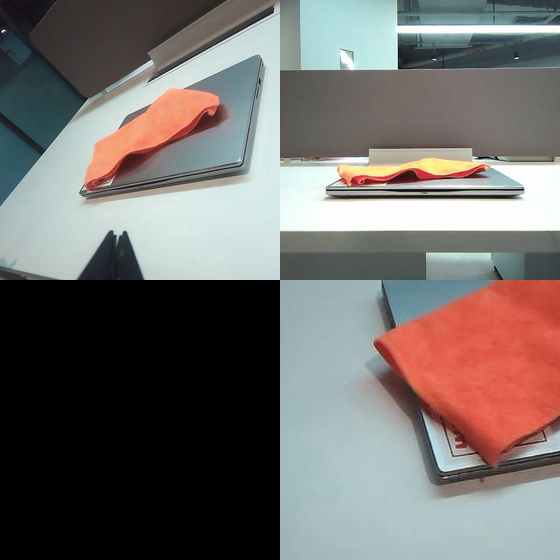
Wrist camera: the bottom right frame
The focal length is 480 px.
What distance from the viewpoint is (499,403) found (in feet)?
1.218

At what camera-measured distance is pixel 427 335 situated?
41.6 centimetres

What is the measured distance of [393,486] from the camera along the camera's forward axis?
1.190 feet

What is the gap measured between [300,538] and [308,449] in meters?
0.074

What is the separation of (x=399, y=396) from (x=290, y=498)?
0.414 feet

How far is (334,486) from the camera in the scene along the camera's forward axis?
36.0 centimetres

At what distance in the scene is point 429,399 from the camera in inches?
14.65

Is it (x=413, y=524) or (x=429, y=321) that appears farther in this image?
(x=429, y=321)

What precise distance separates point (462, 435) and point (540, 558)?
0.105 meters

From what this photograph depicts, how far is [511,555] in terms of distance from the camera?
33.4 cm

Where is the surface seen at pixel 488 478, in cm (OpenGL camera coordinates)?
(5.3, -4.5, -37.1)

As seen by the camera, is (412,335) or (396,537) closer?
(396,537)

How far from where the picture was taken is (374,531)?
13.39 inches

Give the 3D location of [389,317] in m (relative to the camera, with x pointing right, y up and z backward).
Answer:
(-0.028, 0.096, -0.454)

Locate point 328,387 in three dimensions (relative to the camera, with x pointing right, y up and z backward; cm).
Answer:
(-7.9, 2.8, -41.7)

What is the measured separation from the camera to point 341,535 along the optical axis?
33.8 cm

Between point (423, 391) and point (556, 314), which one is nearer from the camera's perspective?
point (423, 391)

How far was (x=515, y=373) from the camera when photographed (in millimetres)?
395

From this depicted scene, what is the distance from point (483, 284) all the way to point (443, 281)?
4.0 centimetres

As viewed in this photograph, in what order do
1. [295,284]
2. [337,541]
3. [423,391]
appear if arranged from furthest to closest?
[295,284], [423,391], [337,541]

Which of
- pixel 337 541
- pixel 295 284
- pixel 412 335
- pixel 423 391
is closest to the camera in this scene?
pixel 337 541

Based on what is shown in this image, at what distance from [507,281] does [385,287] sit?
4.56 inches

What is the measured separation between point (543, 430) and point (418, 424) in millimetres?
101
